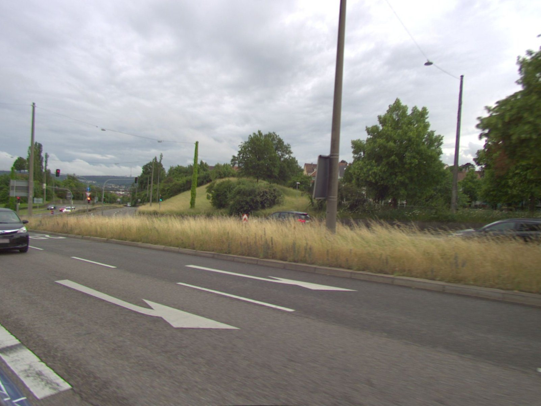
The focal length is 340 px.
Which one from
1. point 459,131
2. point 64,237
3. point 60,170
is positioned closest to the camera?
point 64,237

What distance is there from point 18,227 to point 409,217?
2718 centimetres

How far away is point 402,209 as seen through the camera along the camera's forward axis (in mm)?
30187

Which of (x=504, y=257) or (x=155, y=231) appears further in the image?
(x=155, y=231)

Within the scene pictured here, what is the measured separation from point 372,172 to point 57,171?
39679 millimetres

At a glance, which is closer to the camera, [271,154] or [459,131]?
[459,131]

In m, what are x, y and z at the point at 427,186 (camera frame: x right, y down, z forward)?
(13.75, -1.44, 29.98)

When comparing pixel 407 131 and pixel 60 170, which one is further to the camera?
pixel 60 170

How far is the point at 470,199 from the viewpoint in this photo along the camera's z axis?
35267 mm

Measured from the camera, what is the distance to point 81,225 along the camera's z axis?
67.6ft

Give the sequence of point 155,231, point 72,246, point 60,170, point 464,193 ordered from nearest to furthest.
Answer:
point 72,246
point 155,231
point 464,193
point 60,170

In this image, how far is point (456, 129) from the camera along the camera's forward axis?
2868 cm

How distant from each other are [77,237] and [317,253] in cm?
1508

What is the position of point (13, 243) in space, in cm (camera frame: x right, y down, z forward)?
(-939, 143, 1204)

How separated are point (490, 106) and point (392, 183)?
73.0 ft

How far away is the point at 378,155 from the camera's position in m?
31.6

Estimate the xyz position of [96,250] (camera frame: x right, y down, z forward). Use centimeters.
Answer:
(-641, 172, 1222)

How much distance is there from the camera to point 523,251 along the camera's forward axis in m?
7.79

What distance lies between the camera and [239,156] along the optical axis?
206ft

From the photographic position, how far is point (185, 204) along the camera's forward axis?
55.8m

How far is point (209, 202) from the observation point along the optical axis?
5320 cm

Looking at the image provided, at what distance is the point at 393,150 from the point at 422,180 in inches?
155

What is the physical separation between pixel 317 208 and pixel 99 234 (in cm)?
2368
